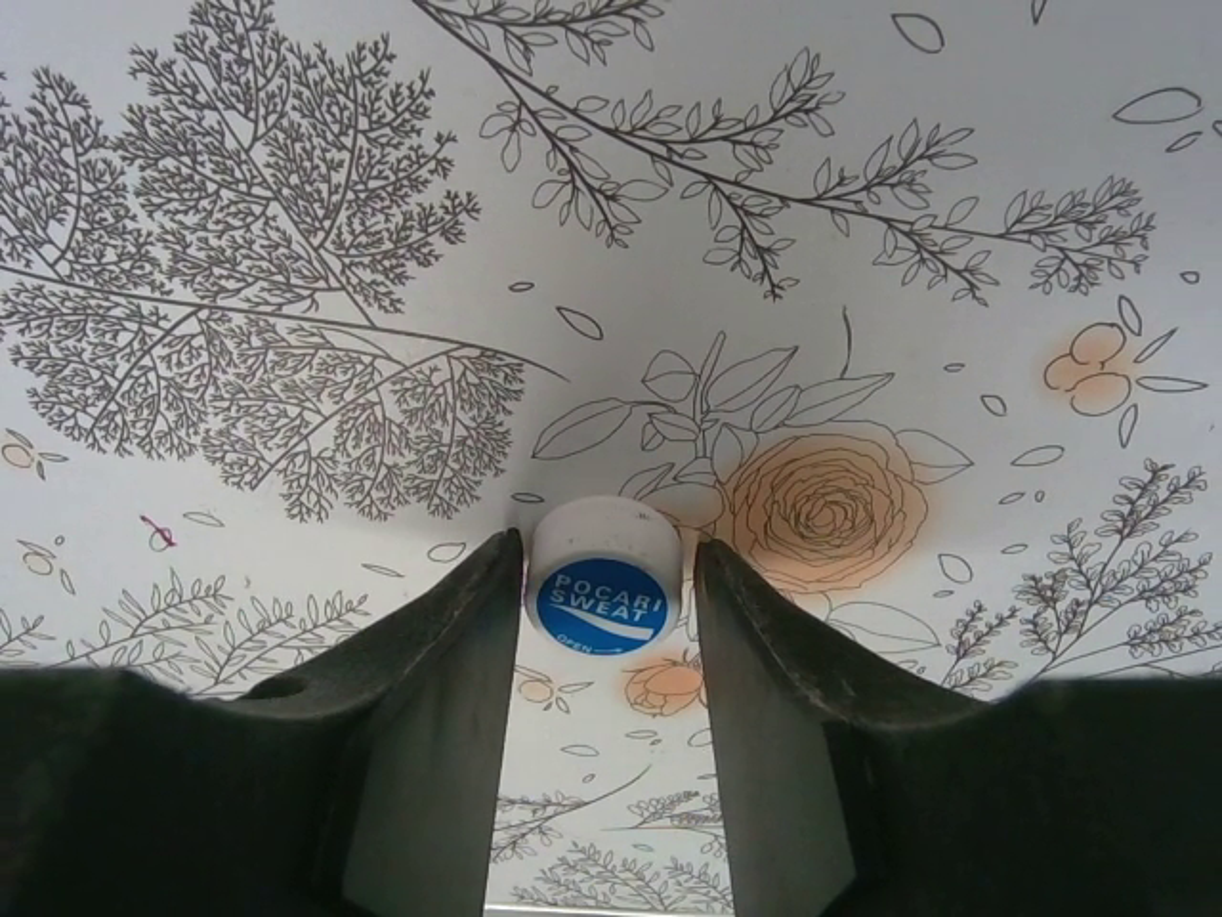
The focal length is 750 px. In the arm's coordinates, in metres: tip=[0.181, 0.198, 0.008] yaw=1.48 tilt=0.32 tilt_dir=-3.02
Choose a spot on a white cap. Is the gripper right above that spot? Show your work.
White cap: at (604, 577)
Spot straight below the gripper: (605, 552)
Gap right in the picture ≈ 0.001 m
Gap up in the picture ≈ 0.005 m, ignoring height (the point only appears below the landing spot because of the viewpoint)
Picture right, in the arm's axes = (cos(yaw), sin(yaw)) = (cos(1.48), sin(1.48)) = (0.091, 0.996)
Picture up, in the arm's axes = (-sin(yaw), cos(yaw)) = (-0.996, 0.091)
Move = gap right × picture right + gap up × picture up = 0.001 × (0.091, 0.996) + 0.005 × (-0.996, 0.091) = (-0.005, 0.001) m
Goal = tip + move = (0.181, 0.198) + (-0.005, 0.001) = (0.176, 0.199) m
Distance to move = √((-0.005)² + 0.001²) = 0.005 m
Lined up (within 0.02 m)? 0.005 < 0.02, so yes
